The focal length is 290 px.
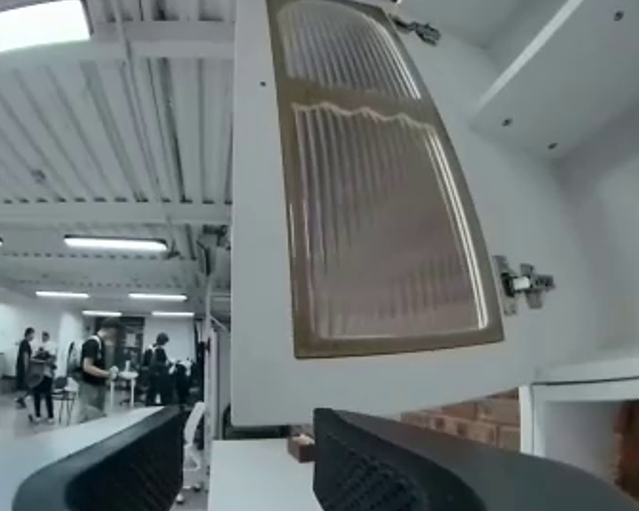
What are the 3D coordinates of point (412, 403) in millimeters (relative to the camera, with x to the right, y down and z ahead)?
(79, 117, 218)

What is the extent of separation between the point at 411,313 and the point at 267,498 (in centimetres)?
111.7

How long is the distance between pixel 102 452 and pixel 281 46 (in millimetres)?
424

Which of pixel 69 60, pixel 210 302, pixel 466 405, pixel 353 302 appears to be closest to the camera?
pixel 353 302

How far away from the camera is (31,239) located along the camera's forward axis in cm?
245.8

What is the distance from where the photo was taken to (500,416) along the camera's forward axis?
1.877 feet

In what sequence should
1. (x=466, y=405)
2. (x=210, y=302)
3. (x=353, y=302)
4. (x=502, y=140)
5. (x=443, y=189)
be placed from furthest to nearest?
(x=210, y=302) → (x=466, y=405) → (x=502, y=140) → (x=443, y=189) → (x=353, y=302)

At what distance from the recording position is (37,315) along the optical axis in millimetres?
2821

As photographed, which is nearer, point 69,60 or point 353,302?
point 353,302

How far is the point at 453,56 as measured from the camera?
1.481 ft

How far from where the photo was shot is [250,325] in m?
0.200

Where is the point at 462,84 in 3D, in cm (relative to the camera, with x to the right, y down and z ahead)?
(23.3, -26.3, 41.2)

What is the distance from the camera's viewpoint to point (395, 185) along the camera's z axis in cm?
29.0

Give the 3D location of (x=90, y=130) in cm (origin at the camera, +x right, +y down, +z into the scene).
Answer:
(-164.5, -97.0, 161.8)

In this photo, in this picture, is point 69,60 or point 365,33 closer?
point 365,33

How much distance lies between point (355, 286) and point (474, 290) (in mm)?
127

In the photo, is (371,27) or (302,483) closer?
(371,27)

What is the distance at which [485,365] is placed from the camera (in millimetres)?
251

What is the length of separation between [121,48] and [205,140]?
1.022 meters

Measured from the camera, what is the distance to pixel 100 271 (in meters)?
3.271

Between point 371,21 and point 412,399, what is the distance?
537 millimetres

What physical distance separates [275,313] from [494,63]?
66.8cm

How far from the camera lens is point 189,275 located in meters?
3.711
